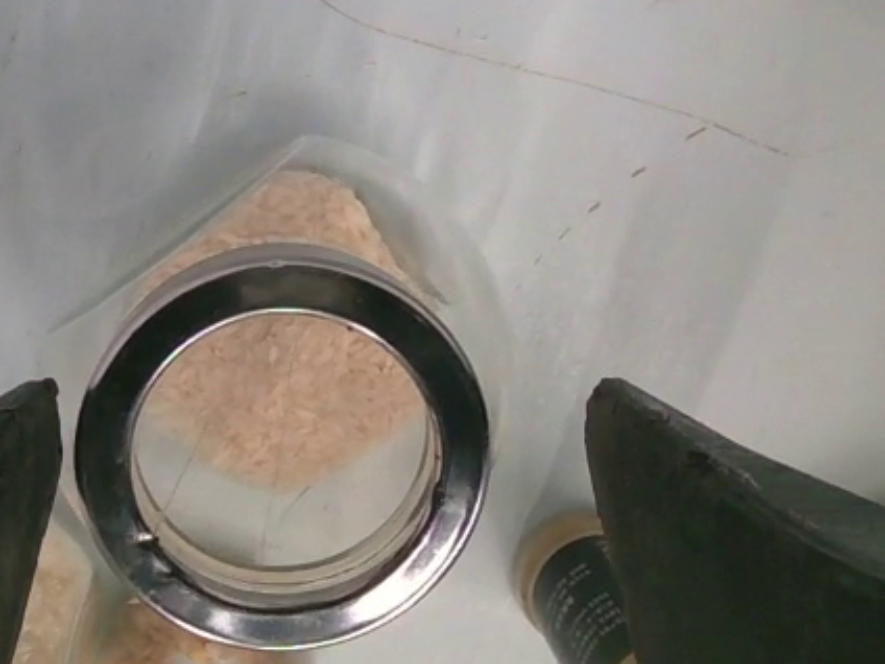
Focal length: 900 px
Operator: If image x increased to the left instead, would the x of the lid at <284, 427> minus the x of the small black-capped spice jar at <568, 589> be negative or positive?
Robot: positive
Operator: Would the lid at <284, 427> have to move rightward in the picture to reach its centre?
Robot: yes
